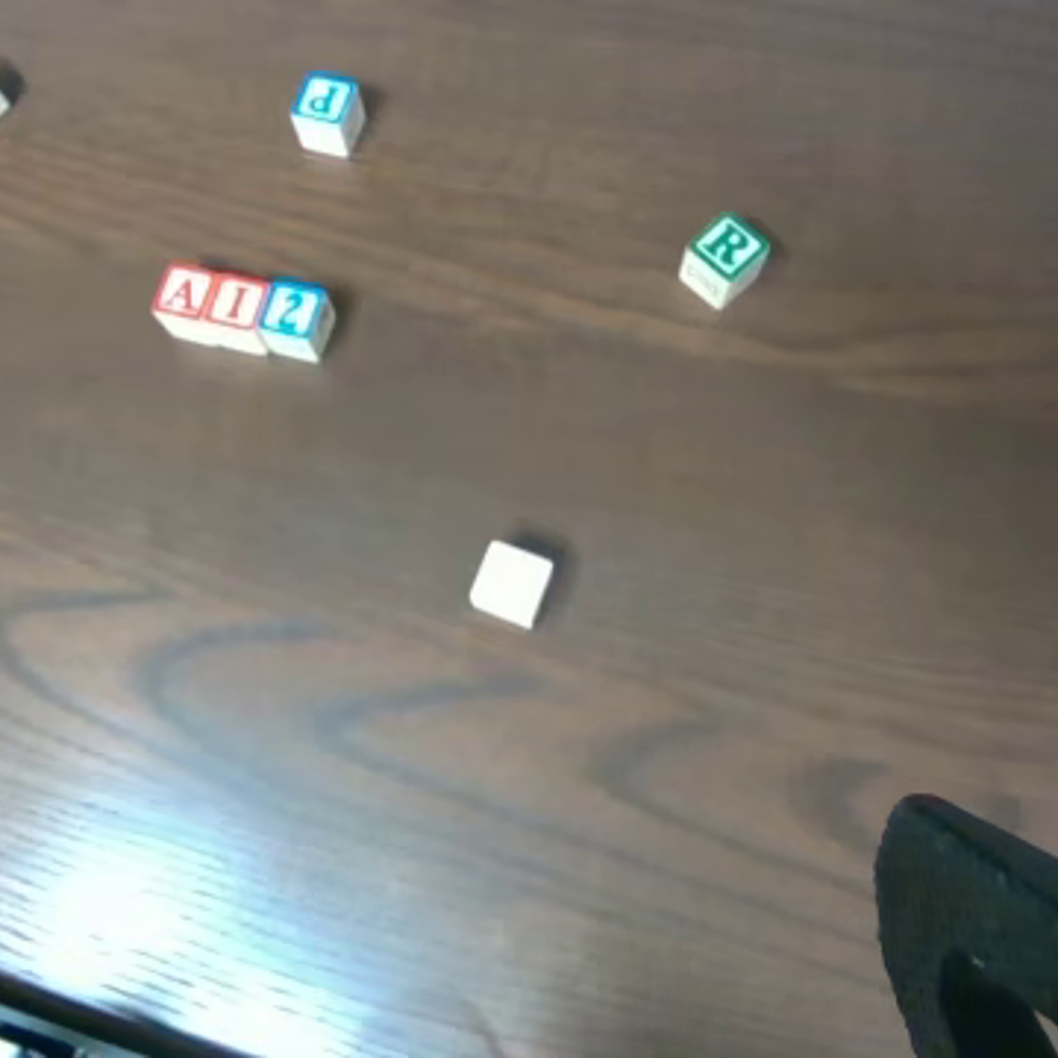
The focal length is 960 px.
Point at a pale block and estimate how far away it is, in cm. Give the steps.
Pixel: (327, 113)
Opposite edges: (316, 152), (341, 77)
Span in the image = √((341 - 316)² + (152 - 77)²) = 79 px
Physical span ≈ 4.2 cm
Distance = focal length · physical span / span in the image = 960 · 4.2 / 79 = 51.0 cm
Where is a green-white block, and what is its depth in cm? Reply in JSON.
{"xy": [724, 254], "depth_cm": 47.0}
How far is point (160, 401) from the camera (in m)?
0.529
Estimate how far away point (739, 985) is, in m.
0.416
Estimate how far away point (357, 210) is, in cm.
54.1
